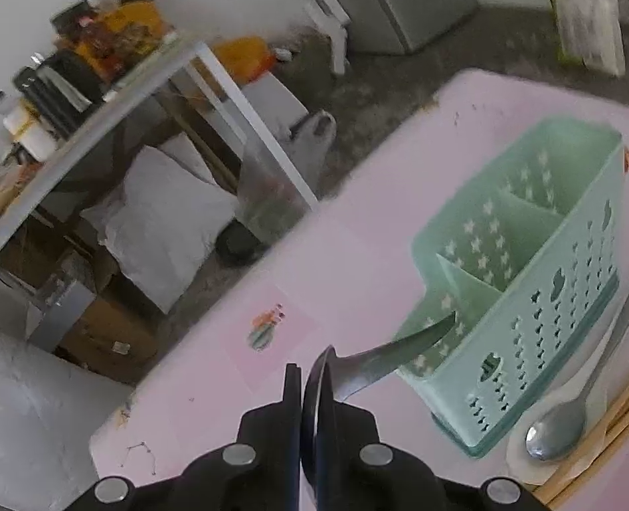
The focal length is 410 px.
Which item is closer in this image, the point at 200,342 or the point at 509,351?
the point at 509,351

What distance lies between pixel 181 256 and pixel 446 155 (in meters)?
1.191

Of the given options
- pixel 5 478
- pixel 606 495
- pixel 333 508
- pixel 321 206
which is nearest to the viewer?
pixel 333 508

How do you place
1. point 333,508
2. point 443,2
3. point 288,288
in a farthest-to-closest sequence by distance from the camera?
1. point 443,2
2. point 288,288
3. point 333,508

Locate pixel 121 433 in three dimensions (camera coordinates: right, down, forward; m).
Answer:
(-0.244, 0.222, 0.438)

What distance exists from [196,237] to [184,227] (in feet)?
0.198

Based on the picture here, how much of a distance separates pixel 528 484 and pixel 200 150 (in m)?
1.565

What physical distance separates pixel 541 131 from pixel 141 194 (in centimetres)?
138.4

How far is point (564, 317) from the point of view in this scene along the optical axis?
0.673 ft

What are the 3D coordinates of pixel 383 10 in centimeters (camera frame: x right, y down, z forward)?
(33.0, -116.8, 167.9)

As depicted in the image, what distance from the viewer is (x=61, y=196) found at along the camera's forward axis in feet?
5.330

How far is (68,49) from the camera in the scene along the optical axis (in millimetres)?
810

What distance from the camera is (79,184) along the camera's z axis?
1650 millimetres

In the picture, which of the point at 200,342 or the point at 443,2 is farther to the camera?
the point at 443,2

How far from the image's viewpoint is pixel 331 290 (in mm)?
426

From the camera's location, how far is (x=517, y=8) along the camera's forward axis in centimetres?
169.3

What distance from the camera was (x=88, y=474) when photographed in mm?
758

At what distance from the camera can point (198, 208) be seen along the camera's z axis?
58.90 inches

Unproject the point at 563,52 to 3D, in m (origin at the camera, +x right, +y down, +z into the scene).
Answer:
(0.899, -0.748, 1.143)

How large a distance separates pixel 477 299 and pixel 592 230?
76 mm

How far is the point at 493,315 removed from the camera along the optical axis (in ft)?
0.518

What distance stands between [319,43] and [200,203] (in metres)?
1.106
